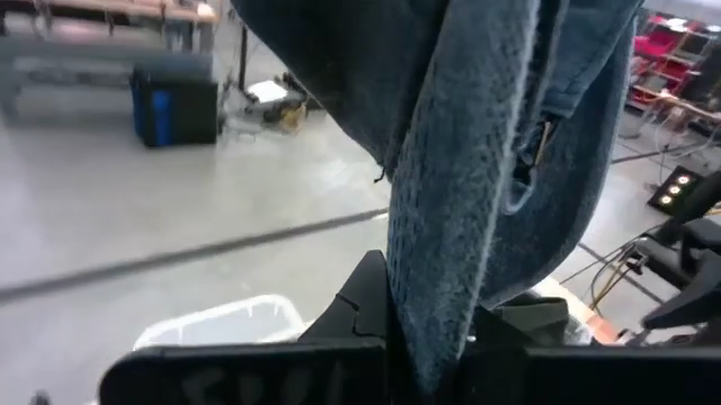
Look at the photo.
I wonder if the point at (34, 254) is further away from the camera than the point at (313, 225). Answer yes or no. no
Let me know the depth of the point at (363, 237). 2.16 m
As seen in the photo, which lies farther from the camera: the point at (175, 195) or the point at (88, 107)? the point at (88, 107)
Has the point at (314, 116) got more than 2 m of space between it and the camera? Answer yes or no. yes
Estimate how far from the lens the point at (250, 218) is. 2.07 m
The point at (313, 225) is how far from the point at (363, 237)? 0.30 m
